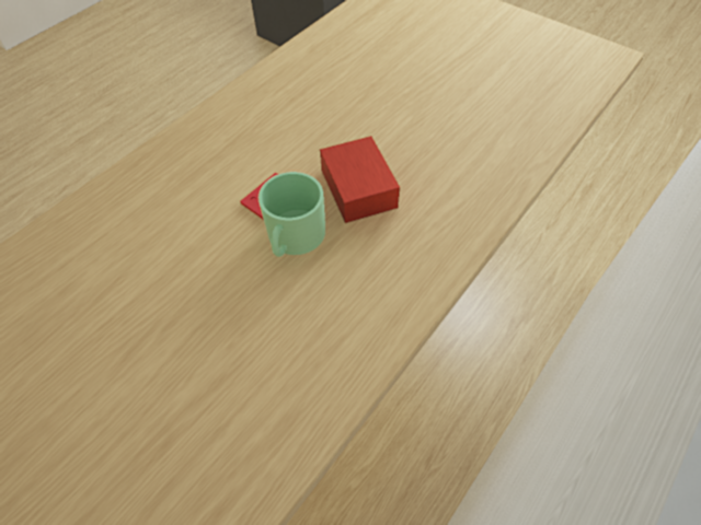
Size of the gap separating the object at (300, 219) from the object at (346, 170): 0.030 m
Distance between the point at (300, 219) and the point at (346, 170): 0.141 m
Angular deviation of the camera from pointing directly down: 34°
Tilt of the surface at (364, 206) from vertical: 0°
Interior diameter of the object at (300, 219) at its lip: 0.083 m
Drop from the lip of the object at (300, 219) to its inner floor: 0.080 m
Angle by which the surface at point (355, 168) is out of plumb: 90°
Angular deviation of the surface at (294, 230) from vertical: 1°
